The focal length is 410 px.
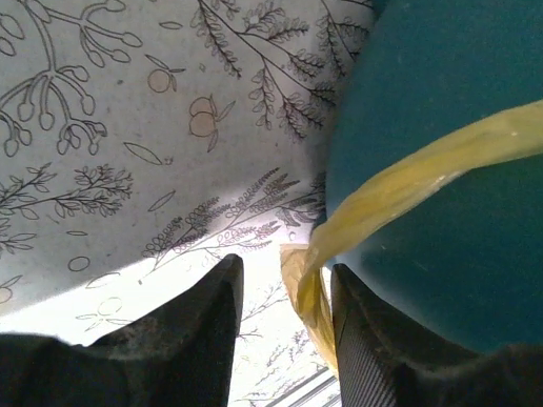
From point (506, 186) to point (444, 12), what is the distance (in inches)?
2.03

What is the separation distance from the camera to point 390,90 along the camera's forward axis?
0.399 ft

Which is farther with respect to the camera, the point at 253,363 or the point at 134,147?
the point at 253,363

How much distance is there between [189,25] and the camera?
0.395ft

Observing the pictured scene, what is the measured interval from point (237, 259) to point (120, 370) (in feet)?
0.32

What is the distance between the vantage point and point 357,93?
136 mm

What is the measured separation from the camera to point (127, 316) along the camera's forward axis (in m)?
0.15

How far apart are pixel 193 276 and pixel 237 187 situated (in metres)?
0.04

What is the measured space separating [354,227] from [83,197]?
0.08 meters

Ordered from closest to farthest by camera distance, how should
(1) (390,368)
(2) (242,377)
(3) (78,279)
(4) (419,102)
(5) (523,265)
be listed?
(1) (390,368) < (5) (523,265) < (4) (419,102) < (3) (78,279) < (2) (242,377)

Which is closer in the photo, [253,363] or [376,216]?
[376,216]

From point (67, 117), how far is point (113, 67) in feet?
0.06

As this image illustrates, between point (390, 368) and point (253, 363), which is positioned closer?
point (390, 368)

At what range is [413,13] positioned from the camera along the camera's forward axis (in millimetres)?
120

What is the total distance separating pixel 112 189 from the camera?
12.8cm

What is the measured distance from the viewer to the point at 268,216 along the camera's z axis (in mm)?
172

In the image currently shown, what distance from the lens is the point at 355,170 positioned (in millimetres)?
133

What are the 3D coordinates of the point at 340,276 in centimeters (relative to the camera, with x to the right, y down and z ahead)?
(2.1, 2.2, 12.3)

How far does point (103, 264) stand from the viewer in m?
0.14

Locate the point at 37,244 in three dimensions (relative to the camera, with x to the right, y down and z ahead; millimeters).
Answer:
(-69, 12, 122)

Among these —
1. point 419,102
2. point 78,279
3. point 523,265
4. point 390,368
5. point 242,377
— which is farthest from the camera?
point 242,377

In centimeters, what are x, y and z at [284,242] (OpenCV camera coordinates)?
(0.6, 1.8, 18.5)

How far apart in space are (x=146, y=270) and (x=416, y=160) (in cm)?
10.0
